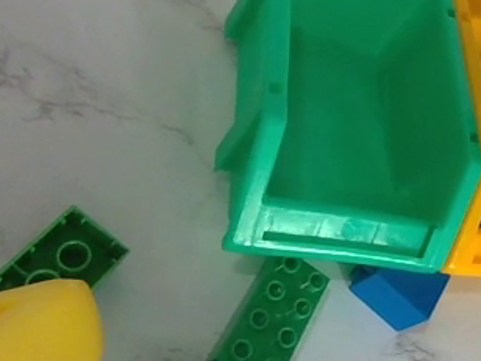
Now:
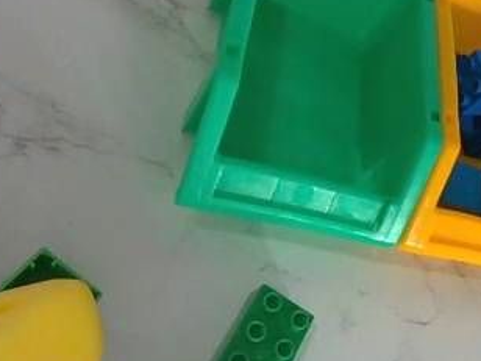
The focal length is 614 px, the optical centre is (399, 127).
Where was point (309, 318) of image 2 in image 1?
[325, 280]
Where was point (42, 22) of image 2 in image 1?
out of view
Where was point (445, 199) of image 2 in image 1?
moved
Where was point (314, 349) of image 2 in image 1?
[329, 311]
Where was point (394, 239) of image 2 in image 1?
moved
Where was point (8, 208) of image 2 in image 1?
[36, 169]
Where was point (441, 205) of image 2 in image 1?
moved
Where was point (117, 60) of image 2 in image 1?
[137, 29]
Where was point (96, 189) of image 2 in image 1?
[119, 153]
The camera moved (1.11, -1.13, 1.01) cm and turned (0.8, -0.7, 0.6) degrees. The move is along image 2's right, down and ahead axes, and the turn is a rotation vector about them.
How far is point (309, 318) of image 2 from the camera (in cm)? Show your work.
In image 1: (325, 280)
Lens distortion: small
With the camera's turn undone = (325, 280) rotated by (-0.8, 0.7, -0.6) degrees = (334, 290)
Parallax in y = 290 - 318 = -28 px
Pixels from centre = 290 - 127 = 163 px
Depth = (focal length × move down - pixels from centre × move ahead) / parallax = (614 × (-1.13) - 163 × 1.01) / (-28) = (-693.82 - 164.63) / (-28) = -858.45 / (-28) = 30.7 cm
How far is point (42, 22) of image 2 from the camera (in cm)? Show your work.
In image 1: out of view, so can't triangulate
Depth ≈ 32.2 cm
